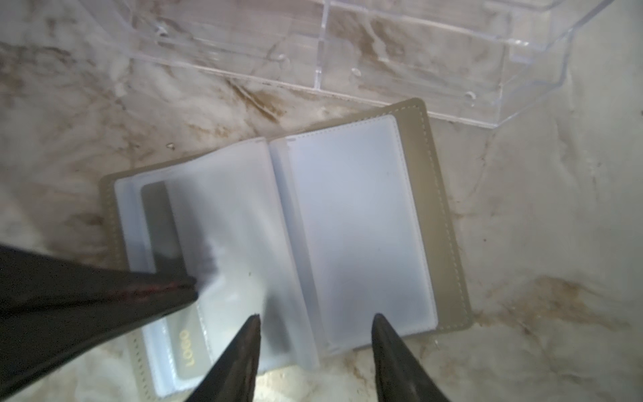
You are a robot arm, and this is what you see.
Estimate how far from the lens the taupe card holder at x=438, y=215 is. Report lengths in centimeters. 11.7 centimeters
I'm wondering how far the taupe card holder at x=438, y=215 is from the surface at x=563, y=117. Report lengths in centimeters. 8.5 centimeters
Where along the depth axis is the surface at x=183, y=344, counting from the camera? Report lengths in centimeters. 10.5 centimeters
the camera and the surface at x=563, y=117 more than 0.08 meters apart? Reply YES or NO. YES
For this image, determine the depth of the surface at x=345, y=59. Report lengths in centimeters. 11.8 centimeters
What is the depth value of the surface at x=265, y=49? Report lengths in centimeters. 11.6 centimeters
